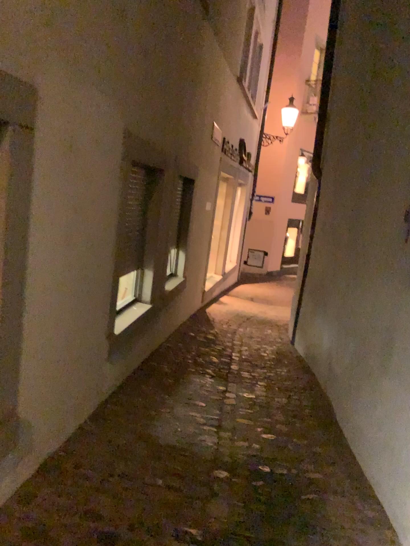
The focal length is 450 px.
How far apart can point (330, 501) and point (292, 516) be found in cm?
25

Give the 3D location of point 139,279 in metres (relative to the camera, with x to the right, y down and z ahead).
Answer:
(-0.54, 0.10, 3.76)

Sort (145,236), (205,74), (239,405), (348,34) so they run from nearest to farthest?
(239,405) → (145,236) → (348,34) → (205,74)

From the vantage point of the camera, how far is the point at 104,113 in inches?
94.1

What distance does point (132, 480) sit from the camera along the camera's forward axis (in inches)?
87.3

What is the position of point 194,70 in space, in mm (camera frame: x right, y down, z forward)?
(-96, -1911, 4395)

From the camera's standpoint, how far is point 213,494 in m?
2.21

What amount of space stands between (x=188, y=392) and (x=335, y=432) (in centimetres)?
110

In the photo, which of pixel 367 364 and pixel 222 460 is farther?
pixel 367 364

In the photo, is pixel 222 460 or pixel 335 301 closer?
pixel 222 460

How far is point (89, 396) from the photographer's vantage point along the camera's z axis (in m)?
2.83

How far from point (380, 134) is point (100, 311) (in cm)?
229

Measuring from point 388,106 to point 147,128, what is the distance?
1.67 m

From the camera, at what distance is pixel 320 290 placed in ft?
15.0

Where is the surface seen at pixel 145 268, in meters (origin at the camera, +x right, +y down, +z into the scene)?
(-0.50, 0.01, 3.86)

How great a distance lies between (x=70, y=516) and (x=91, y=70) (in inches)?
78.3

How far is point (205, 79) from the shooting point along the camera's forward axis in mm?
4891

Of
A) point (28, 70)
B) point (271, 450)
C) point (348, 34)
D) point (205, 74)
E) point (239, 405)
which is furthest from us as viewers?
point (205, 74)

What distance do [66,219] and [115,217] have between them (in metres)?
0.72

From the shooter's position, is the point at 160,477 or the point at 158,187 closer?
the point at 160,477

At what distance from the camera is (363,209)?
11.0 feet

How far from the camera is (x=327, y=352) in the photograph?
12.8 ft

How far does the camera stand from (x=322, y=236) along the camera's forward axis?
4.66 m
